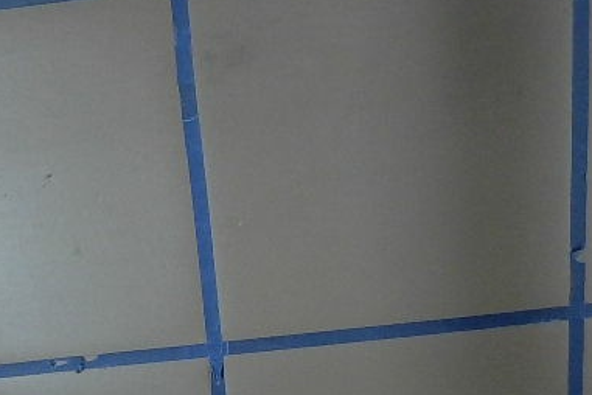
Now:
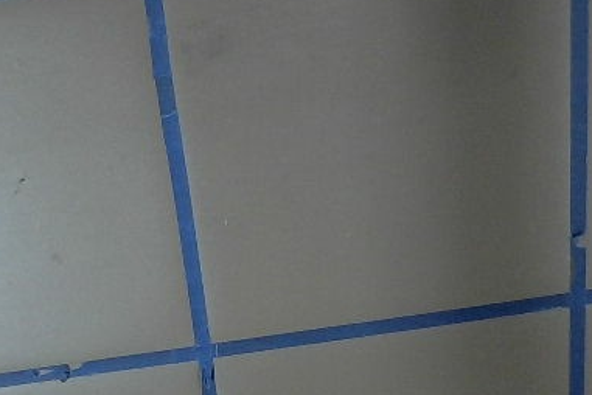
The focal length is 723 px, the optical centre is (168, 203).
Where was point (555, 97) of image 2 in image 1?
[557, 116]
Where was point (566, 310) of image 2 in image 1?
[565, 322]
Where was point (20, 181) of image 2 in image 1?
[47, 177]
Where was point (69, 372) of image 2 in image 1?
[84, 364]
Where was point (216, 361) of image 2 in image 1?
[226, 359]
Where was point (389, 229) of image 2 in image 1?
[395, 237]
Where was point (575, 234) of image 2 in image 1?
[575, 248]
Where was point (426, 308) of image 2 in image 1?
[429, 315]
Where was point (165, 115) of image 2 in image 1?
[186, 120]
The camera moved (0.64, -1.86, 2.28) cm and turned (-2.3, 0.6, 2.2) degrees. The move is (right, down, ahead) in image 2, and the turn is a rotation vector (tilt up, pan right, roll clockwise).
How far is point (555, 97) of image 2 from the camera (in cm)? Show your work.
In image 1: (557, 116)
Lens distortion: small
Without the rotation = (557, 116) rotated by (2.3, -0.6, -2.2) degrees = (545, 72)
Disparity in y = 72 - 97 = -25 px
Pixels from centre = 72 - 203 = -131 px
Depth = (focal length · move down - pixels from centre · move ahead) / disparity = (723 · (-1.86) - (-131) · 2.28) / (-25) = (-1344.78 - (-298.68)) / (-25) = -1046.1 / (-25) = 41.8 cm
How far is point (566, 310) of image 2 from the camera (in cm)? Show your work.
In image 1: (565, 322)
Lens distortion: small
Without the rotation = (565, 322) rotated by (2.3, -0.6, -2.2) degrees = (557, 277)
Disparity in y = 277 - 310 = -33 px
Pixels from centre = 277 - 203 = 74 px
Depth = (focal length · move down - pixels from centre · move ahead) / disparity = (723 · (-1.86) - 74 · 2.28) / (-33) = (-1344.78 - 168.72) / (-33) = -1513.5 / (-33) = 45.9 cm
